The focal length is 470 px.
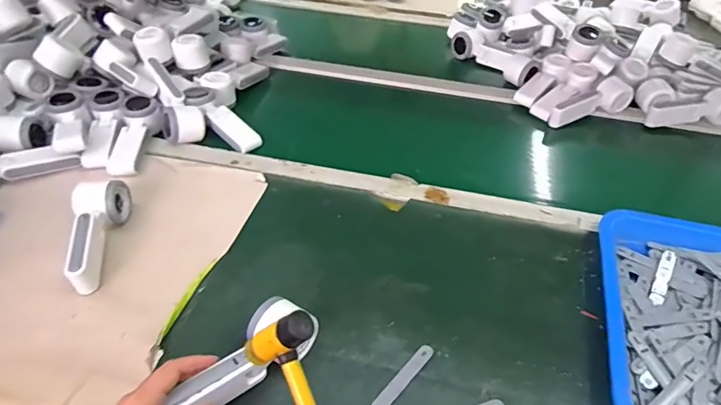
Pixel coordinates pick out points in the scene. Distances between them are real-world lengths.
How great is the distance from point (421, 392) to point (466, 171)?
602 millimetres

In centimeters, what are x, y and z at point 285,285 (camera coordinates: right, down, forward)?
(-9.2, 10.3, 58.2)

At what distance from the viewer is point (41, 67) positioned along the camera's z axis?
80.9cm

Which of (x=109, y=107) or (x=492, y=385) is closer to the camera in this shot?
(x=492, y=385)

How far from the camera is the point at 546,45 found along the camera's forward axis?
952 millimetres

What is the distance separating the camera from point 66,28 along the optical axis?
867 mm

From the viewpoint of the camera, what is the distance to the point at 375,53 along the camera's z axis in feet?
6.697

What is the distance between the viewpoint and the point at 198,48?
2.923 ft

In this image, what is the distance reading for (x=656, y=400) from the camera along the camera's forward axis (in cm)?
45.4

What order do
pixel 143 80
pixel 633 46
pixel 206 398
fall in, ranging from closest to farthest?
pixel 206 398, pixel 143 80, pixel 633 46

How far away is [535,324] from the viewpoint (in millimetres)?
544

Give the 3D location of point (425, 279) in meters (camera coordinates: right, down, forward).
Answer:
(0.084, 0.099, 0.599)

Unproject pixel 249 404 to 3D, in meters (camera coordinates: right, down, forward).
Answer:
(-0.111, 0.203, 0.468)

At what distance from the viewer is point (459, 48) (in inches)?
42.15

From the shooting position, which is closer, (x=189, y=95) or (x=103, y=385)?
(x=103, y=385)

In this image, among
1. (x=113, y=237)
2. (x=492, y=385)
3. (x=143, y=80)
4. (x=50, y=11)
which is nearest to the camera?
(x=492, y=385)

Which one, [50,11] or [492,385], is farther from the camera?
[50,11]

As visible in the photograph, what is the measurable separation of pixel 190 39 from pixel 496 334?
72.6cm

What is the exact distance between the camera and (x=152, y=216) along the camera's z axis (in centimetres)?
67.2

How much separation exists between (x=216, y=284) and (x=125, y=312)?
4.10 inches

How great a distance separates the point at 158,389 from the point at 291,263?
23.5 centimetres

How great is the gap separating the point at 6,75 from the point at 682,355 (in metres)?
1.033

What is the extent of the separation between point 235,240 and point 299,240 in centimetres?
8.5
